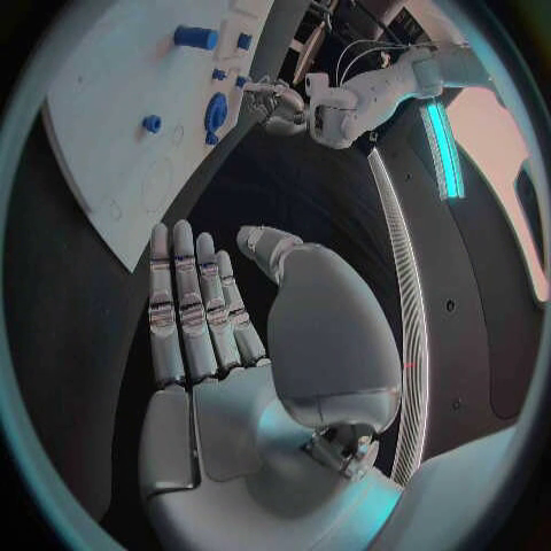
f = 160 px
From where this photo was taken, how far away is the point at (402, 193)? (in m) 1.66
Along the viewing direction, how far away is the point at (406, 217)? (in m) 1.56
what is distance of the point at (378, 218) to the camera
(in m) 1.68
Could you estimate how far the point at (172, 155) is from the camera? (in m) 0.17
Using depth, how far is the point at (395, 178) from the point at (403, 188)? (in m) 0.27
